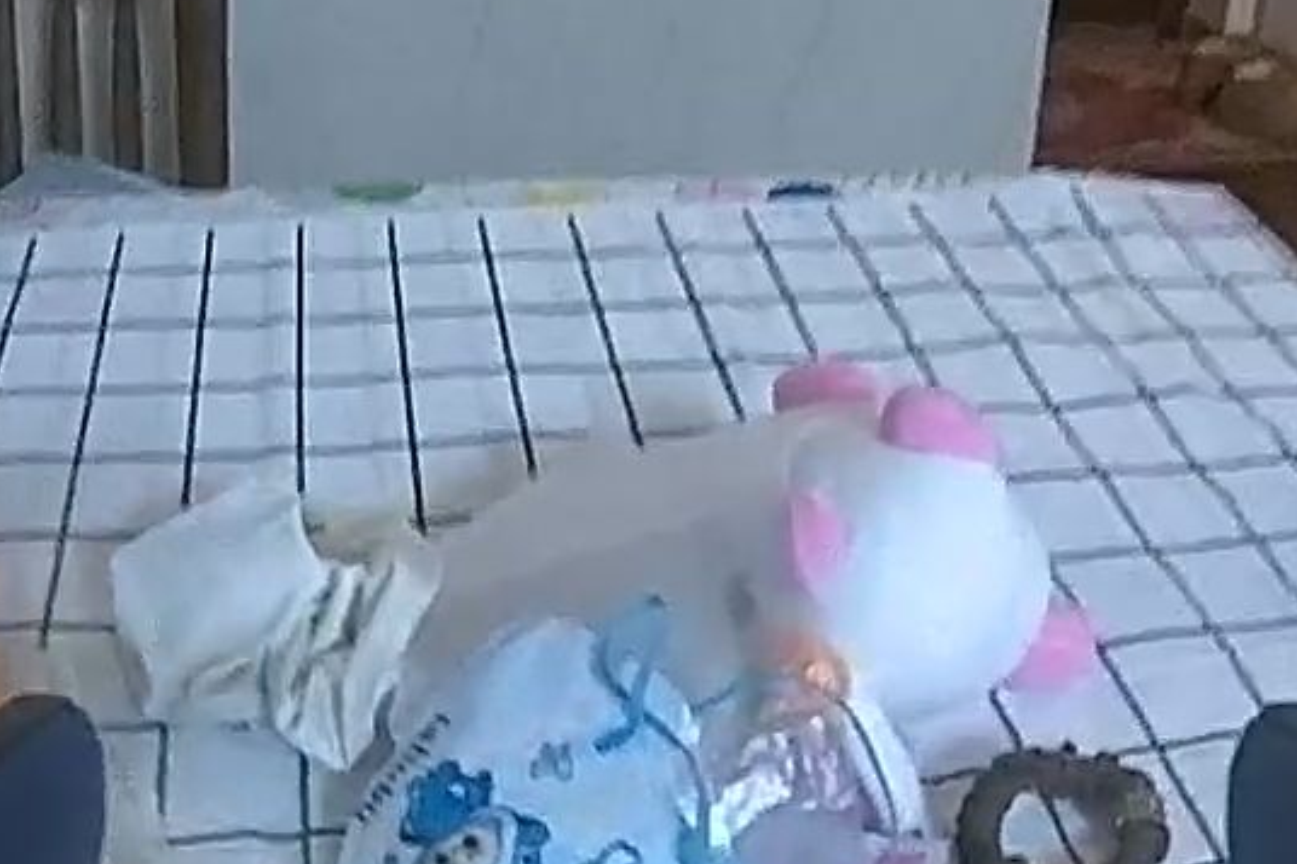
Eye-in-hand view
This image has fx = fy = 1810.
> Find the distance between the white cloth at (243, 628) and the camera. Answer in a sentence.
The camera's distance to the white cloth at (243, 628) comes out to 46.7 cm.
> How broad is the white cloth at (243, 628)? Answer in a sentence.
In reality, the white cloth at (243, 628) is 6.2 cm wide.
